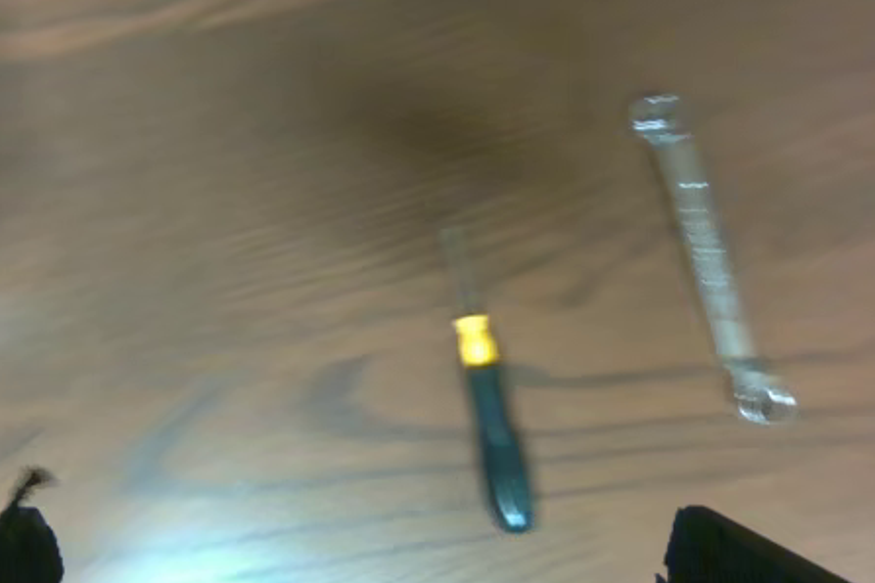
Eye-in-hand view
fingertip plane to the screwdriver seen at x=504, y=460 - 0.162 m
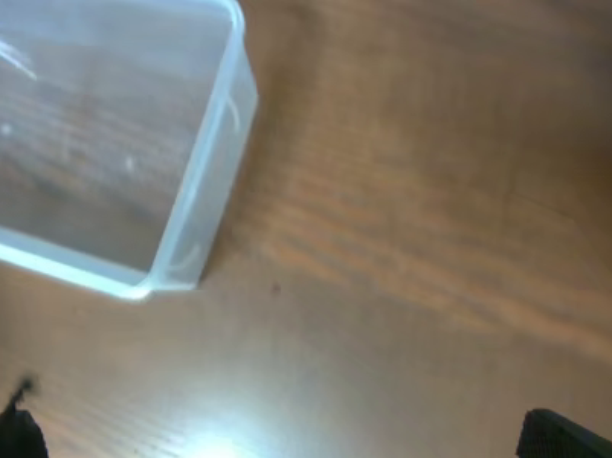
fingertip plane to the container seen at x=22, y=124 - 0.355 m
